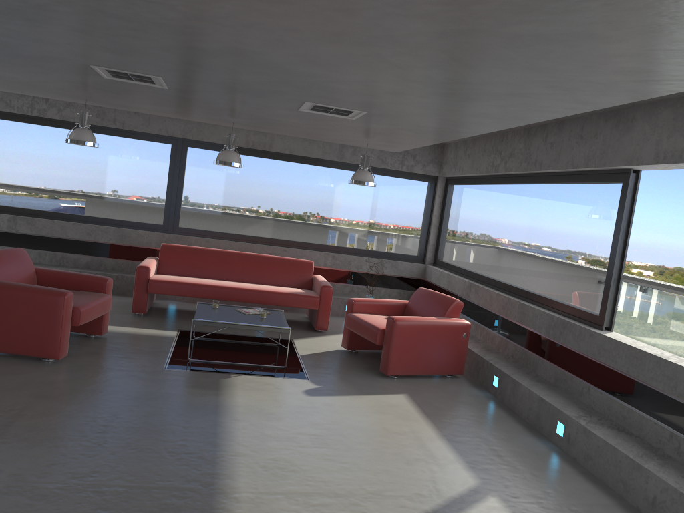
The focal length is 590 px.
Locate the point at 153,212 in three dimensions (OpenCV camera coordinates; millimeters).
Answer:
(-2938, -694, 9254)

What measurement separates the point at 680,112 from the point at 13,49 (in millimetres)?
5220

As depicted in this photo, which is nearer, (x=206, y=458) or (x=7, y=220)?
(x=206, y=458)

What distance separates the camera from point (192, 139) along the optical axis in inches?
361

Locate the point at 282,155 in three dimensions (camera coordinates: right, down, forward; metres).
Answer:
(-0.96, -1.61, 9.47)

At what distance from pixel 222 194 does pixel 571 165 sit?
5.41 m

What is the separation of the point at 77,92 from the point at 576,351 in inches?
237

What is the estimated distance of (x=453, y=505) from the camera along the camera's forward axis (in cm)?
378

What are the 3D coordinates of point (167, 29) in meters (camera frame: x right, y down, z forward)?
(-0.98, -1.28, 3.33)

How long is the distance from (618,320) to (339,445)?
19.6 feet

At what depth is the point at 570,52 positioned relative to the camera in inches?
108

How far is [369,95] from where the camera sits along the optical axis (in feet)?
14.7

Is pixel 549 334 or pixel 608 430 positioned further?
pixel 549 334

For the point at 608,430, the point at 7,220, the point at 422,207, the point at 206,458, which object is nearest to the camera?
the point at 206,458

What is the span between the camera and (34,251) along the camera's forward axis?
8860mm

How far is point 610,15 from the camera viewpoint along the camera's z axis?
2231 millimetres

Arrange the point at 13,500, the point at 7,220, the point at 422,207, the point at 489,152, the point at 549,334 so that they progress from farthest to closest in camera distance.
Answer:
the point at 422,207
the point at 7,220
the point at 489,152
the point at 549,334
the point at 13,500

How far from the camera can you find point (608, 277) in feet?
18.0

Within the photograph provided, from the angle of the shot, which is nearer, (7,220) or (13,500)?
(13,500)

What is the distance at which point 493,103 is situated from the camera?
418 cm

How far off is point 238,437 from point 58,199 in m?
6.22

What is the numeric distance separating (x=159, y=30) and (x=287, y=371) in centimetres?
376

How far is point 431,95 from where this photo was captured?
417 cm
